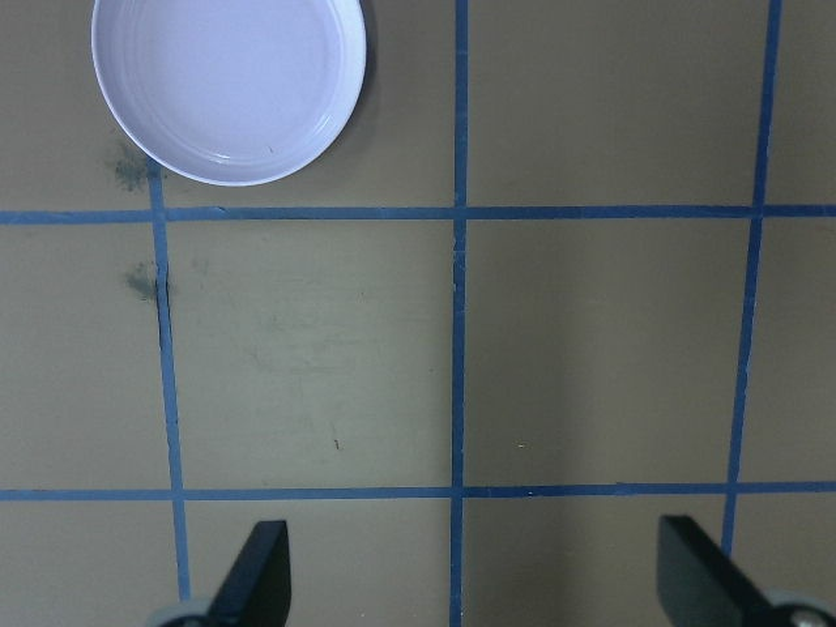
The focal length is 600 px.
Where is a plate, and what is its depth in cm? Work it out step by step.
Position in the image: (233, 90)
Endpoints: (102, 92), (358, 92)
Apparent size = 358 - 102 = 256 px
Actual size ≈ 18.7 cm
Depth = focal length × actual size / apparent size = 600 × 18.7 / 256 = 43.8 cm
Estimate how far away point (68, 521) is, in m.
0.53
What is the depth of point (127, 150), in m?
0.47
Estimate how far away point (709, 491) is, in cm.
53.1
